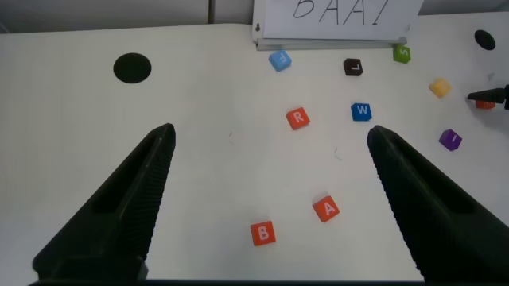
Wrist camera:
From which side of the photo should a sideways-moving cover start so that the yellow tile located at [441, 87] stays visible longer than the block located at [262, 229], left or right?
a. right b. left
b. left
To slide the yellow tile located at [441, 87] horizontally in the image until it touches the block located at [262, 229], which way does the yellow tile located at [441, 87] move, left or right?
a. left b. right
a. left
